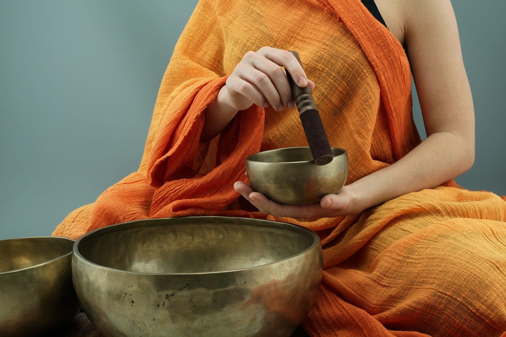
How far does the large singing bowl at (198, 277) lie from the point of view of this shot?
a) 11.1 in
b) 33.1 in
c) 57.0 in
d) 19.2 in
b
